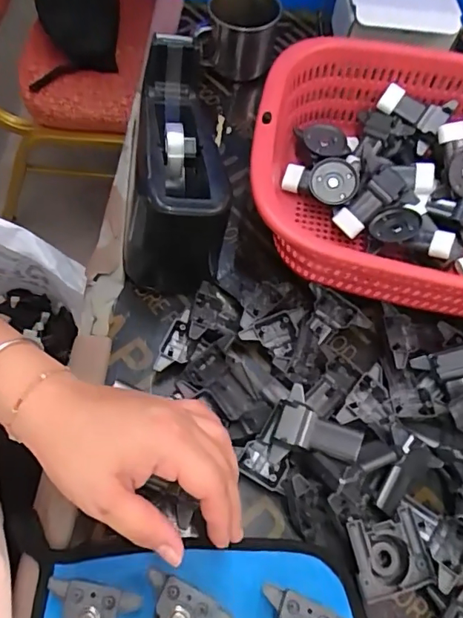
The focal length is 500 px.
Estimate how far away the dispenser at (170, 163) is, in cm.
43.0
